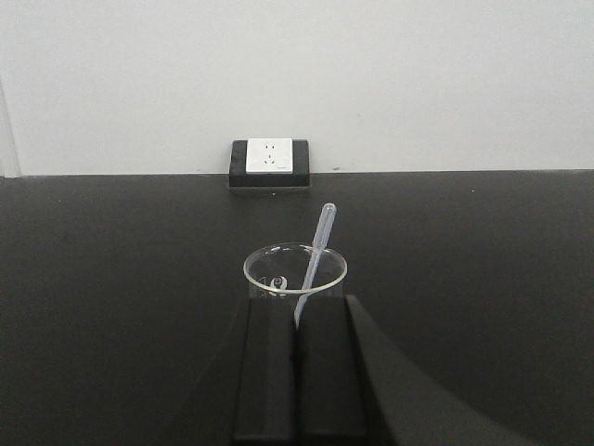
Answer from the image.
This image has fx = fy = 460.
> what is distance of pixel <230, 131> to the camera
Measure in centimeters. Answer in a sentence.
Relative to the camera, pixel <230, 131> sits at a depth of 89 centimeters.
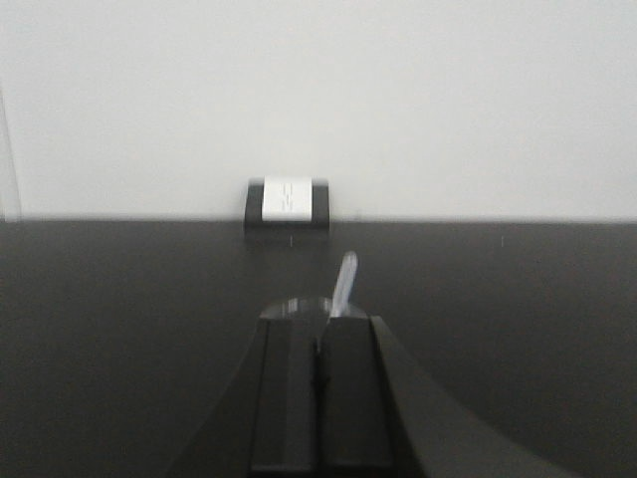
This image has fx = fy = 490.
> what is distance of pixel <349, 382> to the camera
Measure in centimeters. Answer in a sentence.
Relative to the camera, pixel <349, 382> sits at a depth of 9 centimeters.
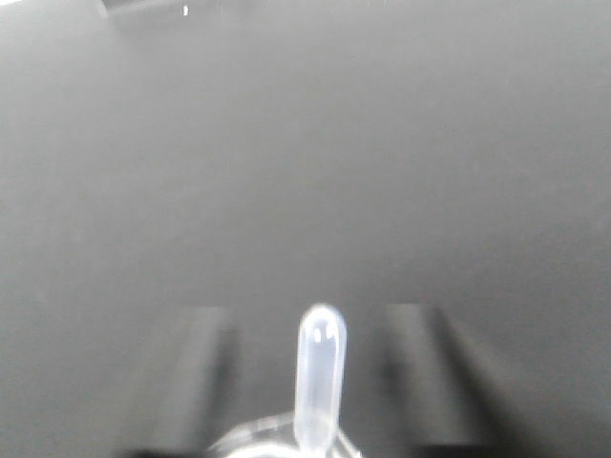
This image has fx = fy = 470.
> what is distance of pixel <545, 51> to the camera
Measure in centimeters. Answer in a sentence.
Relative to the camera, pixel <545, 51> sits at a depth of 35 centimeters.
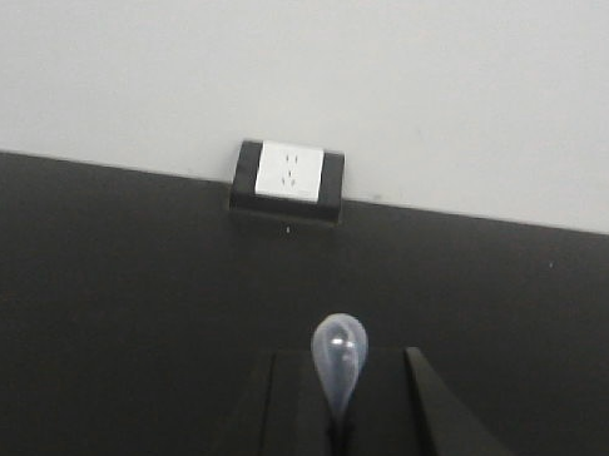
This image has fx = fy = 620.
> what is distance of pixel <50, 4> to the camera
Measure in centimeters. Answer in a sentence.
Relative to the camera, pixel <50, 4> sits at a depth of 82 centimeters.
